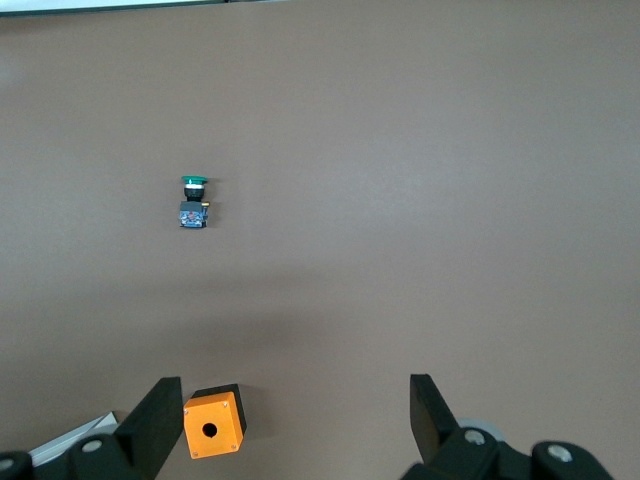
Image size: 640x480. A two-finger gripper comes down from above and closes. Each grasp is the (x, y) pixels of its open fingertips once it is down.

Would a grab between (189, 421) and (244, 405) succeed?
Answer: Yes

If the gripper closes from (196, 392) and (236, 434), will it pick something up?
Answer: No

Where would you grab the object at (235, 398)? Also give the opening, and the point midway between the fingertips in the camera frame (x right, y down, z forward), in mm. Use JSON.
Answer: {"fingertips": [[190, 422], [248, 422]], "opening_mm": 89, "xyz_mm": [-157, 276, 588]}

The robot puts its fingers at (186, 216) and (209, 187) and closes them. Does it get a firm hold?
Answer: No

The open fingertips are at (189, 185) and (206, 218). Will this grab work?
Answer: No

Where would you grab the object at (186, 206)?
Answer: [[179, 200], [216, 203]]

